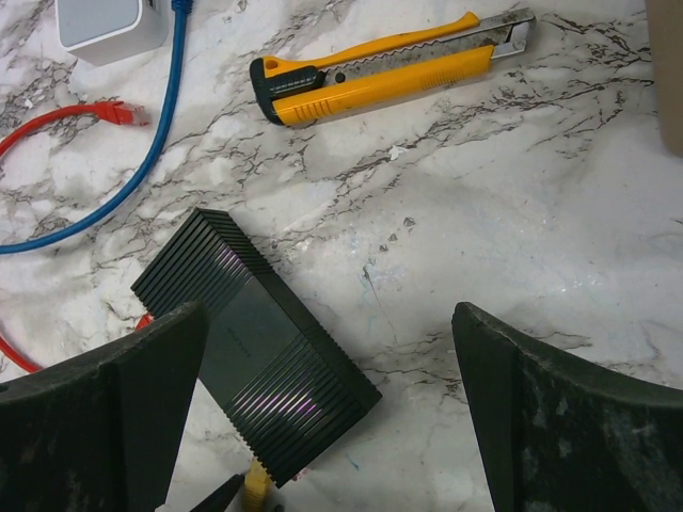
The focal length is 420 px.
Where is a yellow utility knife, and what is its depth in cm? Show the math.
Location: (401, 64)
Edge pixels: (256, 95), (529, 36)
Apparent size = sqrt((529 - 256)^2 + (95 - 36)^2) = 279 px
Real size ≈ 13.8 cm
Distance from the camera = focal length * real size / apparent size = 420 * 13.8 / 279 = 20.8 cm
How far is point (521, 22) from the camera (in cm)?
18.8
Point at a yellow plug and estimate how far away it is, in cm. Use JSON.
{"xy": [257, 480], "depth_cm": 23.8}
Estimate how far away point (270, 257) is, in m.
0.242
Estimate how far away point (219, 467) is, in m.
0.253
